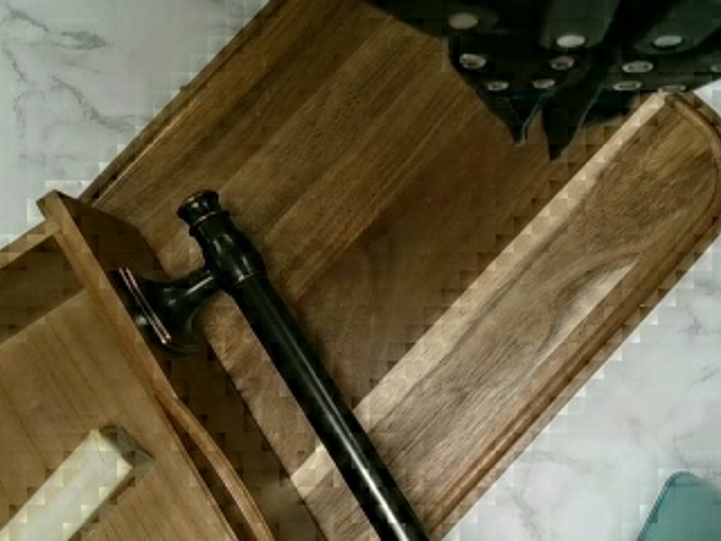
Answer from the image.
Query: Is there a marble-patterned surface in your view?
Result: Yes, there is.
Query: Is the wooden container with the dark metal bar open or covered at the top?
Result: Open at the top
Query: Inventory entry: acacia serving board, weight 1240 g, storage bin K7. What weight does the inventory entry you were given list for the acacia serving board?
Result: The entry lists a weight of 1240 g.
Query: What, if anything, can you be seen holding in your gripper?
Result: I can't see anything held in my gripper.
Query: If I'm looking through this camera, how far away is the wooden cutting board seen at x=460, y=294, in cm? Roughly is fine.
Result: 43 centimetres
